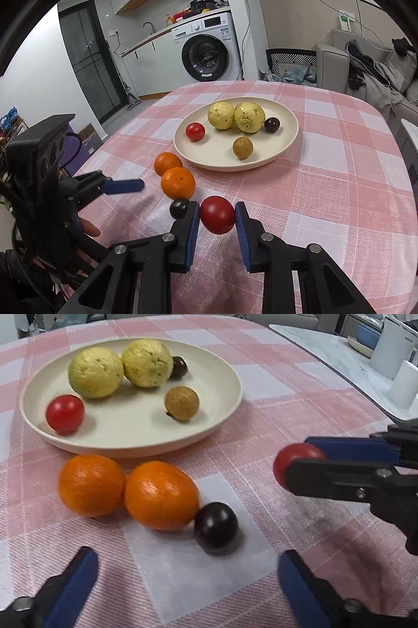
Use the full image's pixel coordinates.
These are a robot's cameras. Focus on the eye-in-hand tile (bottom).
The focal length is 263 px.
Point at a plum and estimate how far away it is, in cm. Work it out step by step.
Location: (216, 526)
Endpoints: (193, 528), (239, 528)
Size in the image = 239 − 193 = 46 px
Physical size ≈ 2.4 cm
Depth = focal length × physical size / size in the image = 263 × 2.4 / 46 = 13.7 cm
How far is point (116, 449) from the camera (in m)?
0.150
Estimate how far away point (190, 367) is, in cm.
26.8
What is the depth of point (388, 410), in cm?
49.5
